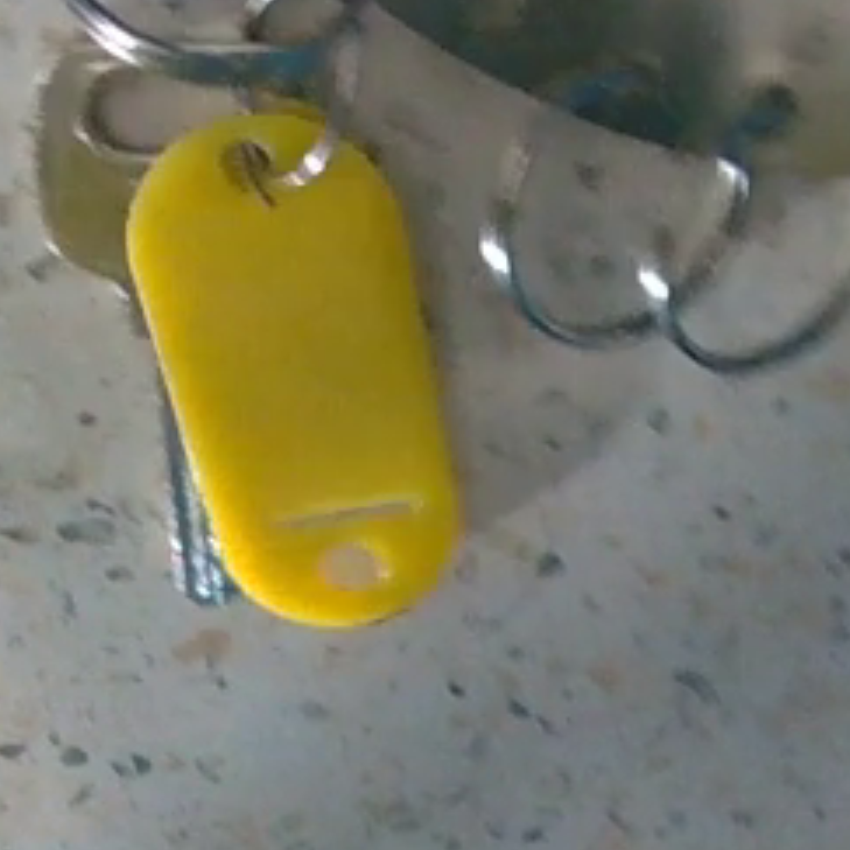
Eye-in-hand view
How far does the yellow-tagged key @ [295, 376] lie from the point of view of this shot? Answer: about 11.4 centimetres
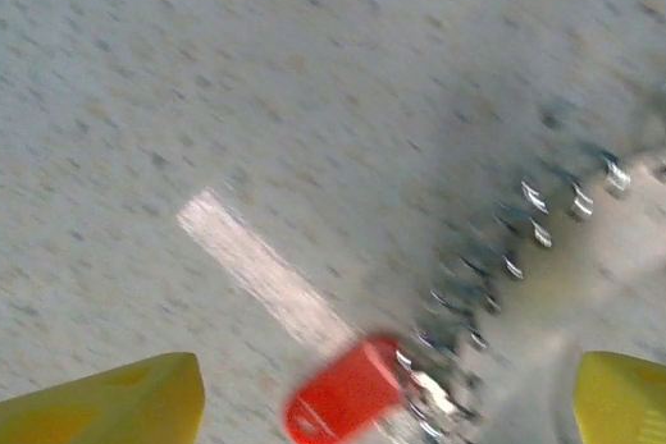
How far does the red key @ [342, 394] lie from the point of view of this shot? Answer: about 15.2 centimetres
